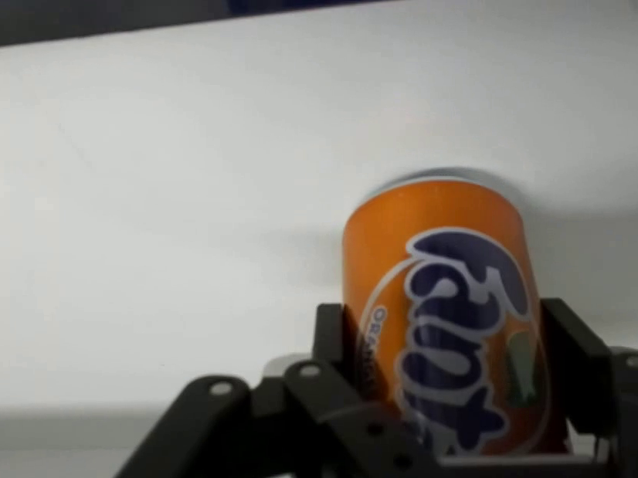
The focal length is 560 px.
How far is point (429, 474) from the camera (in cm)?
8.3
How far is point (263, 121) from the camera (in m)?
0.16
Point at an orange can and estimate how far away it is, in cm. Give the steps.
Pixel: (432, 208)
Endpoints: (354, 338), (539, 305)
Span in pixels = √((539 - 354)² + (338 - 305)²) = 188 px
Real span ≈ 4.9 cm
Distance = focal length × real span / span in pixels = 560 × 4.9 / 188 = 14.6 cm
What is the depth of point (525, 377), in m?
0.13
